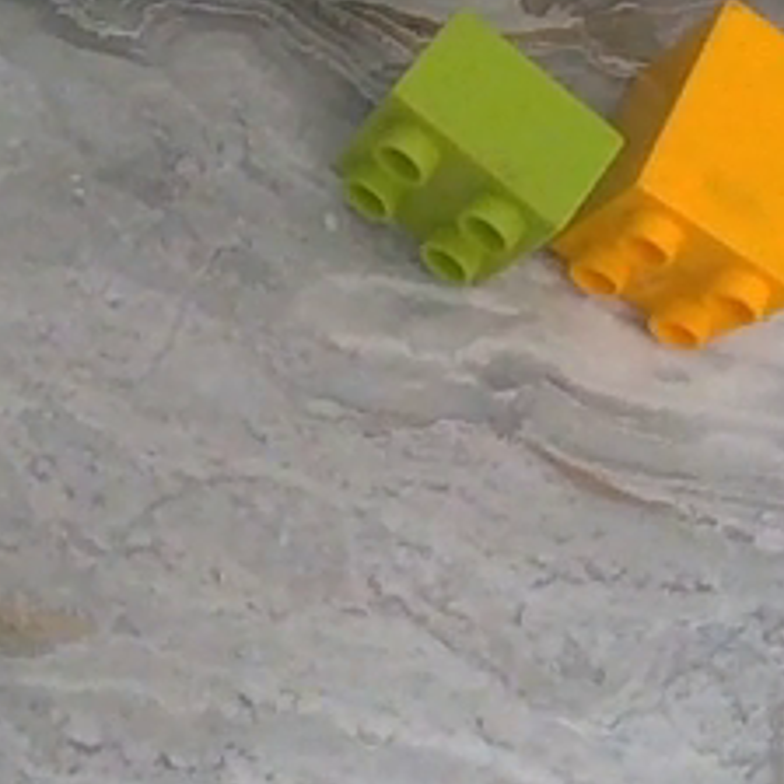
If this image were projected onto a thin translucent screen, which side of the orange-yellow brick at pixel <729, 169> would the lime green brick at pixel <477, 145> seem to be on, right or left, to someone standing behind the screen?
right
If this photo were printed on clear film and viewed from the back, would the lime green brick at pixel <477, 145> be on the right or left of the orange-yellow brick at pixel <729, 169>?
right
